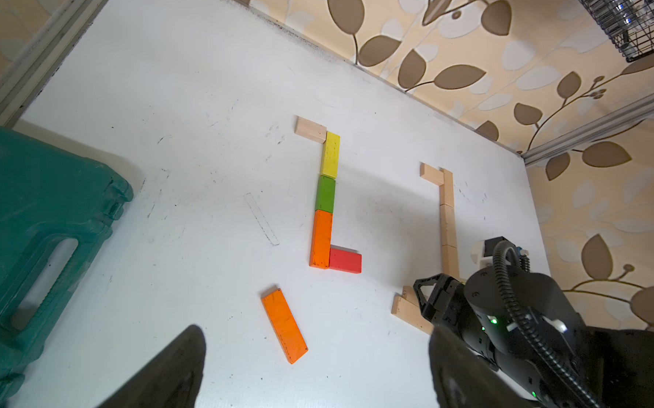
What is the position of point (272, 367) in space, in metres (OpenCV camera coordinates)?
(-0.073, 0.202, 0.325)

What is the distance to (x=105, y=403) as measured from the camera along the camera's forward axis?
0.196 ft

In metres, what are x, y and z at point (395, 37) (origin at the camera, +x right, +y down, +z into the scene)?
(0.152, -0.350, 0.552)

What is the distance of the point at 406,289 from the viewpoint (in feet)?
1.482

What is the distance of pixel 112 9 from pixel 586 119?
1103 millimetres

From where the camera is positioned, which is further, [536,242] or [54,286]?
[536,242]

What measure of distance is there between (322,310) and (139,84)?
42.5 centimetres

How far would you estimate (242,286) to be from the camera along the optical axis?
33.7 centimetres

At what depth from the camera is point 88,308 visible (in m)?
0.262

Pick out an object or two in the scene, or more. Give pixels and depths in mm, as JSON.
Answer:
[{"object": "dark green plastic case", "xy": [35, 228], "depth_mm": 223}, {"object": "loose orange plank", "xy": [284, 324], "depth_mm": 343}]

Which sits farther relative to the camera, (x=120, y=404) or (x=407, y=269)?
(x=407, y=269)

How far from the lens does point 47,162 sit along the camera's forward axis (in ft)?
0.785

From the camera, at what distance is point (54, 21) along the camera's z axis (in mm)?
367

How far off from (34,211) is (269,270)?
0.253 m

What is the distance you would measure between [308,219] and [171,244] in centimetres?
19.9

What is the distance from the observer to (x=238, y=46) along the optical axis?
460 millimetres

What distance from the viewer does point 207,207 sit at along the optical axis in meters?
0.349

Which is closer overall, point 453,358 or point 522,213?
point 453,358
